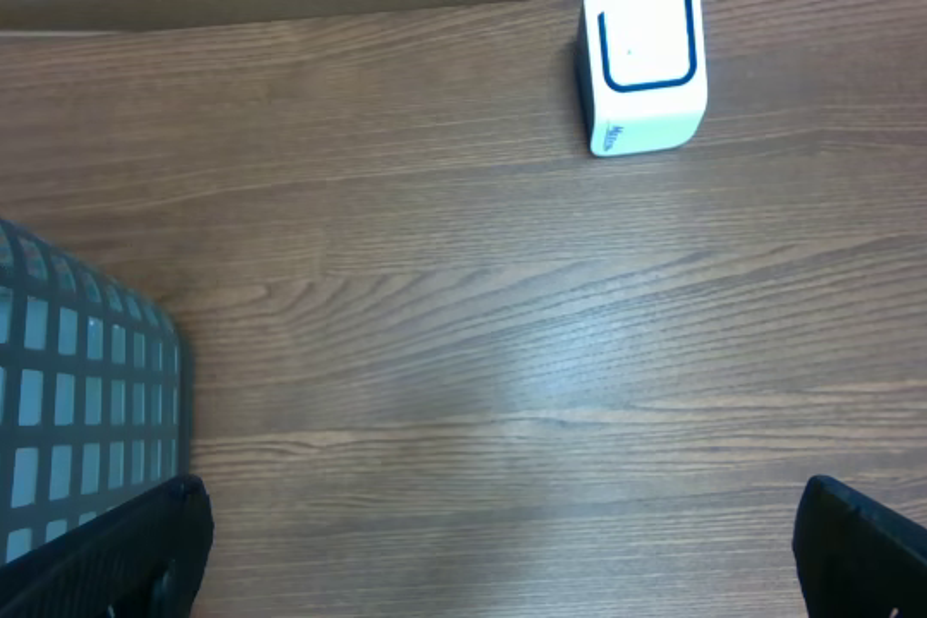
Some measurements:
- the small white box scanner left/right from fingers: 0.111 m right
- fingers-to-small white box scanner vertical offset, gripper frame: 0.075 m up
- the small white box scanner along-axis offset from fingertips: 0.405 m
